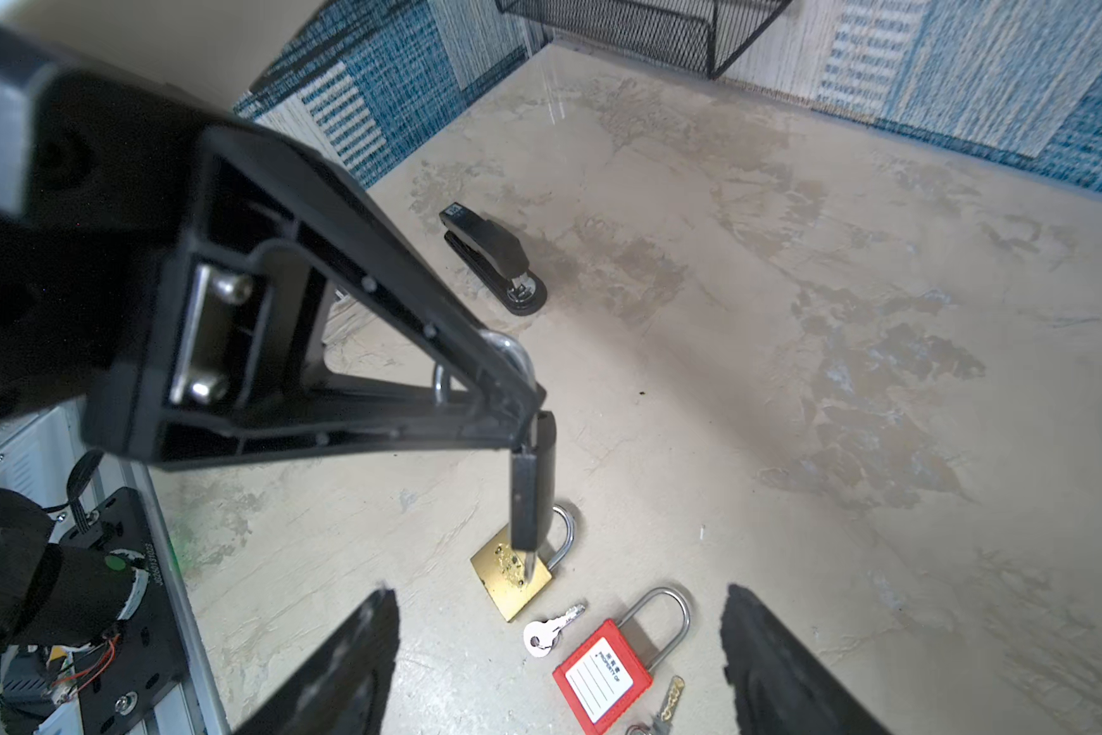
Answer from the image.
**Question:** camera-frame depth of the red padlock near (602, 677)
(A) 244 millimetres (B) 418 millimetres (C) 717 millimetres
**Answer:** (A) 244 millimetres

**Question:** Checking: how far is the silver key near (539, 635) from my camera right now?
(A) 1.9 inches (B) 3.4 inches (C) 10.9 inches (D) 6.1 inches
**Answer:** (C) 10.9 inches

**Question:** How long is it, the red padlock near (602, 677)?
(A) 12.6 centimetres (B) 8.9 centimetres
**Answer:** (B) 8.9 centimetres

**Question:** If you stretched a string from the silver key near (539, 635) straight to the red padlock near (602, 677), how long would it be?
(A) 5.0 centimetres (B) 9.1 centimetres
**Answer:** (A) 5.0 centimetres

